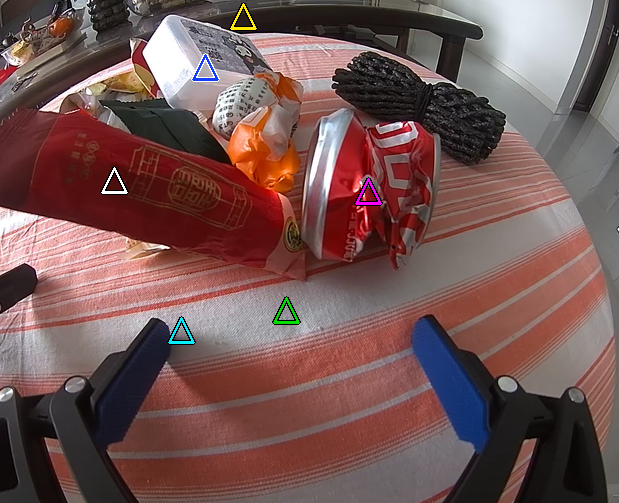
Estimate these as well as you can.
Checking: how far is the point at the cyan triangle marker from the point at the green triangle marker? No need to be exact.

Roughly 4 centimetres.

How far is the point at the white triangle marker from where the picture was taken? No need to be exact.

Roughly 6 centimetres.

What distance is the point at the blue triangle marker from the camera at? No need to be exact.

Roughly 12 centimetres.

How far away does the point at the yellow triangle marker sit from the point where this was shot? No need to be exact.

Roughly 34 centimetres.

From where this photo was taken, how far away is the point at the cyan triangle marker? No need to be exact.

Roughly 11 centimetres.

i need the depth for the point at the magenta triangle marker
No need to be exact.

Roughly 9 centimetres.

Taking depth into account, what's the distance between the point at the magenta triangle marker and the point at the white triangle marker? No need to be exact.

Roughly 7 centimetres.

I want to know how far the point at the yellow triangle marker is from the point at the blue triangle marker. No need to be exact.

Roughly 35 centimetres.

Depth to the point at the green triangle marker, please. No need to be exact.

Roughly 12 centimetres.

